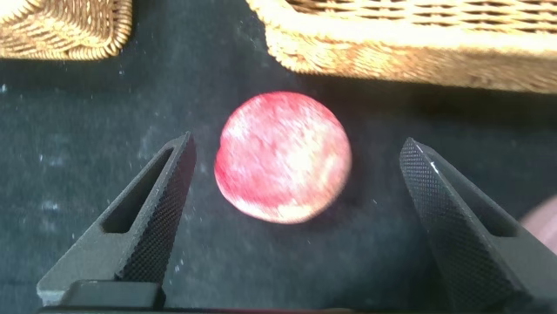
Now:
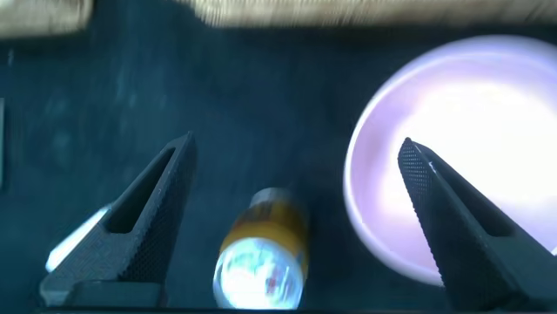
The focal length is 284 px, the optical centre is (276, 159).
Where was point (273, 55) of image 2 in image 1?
[369, 120]
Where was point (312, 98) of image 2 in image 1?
hidden
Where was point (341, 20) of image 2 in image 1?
[470, 85]
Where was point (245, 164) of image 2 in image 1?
[311, 262]
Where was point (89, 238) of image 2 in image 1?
on the gripper
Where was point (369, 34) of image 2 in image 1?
[504, 106]
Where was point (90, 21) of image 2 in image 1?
[120, 50]
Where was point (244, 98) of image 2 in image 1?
hidden
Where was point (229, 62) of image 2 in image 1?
hidden
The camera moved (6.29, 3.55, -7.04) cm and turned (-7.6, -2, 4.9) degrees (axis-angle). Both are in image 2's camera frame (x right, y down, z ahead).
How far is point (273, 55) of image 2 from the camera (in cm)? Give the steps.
Match in image 1: (369, 120)
Lens distortion: small
Corrected for the turn = (369, 120) rotated by (7.6, 2, -4.9) degrees = (378, 71)
Shift in x = 378 - 273 = 105 px
Pixels from centre = 378 - 276 = 102 px
Depth = (focal length · move right - pixels from centre · move ahead) / shift = (284 · 6.29 - 102 · (-7.04)) / 105 = (1786.36 - (-718.08)) / 105 = 2504.44 / 105 = 23.9 cm
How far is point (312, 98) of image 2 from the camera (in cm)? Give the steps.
Match in image 1: hidden, so can't triangulate
Estimated depth ≈ 24.2 cm
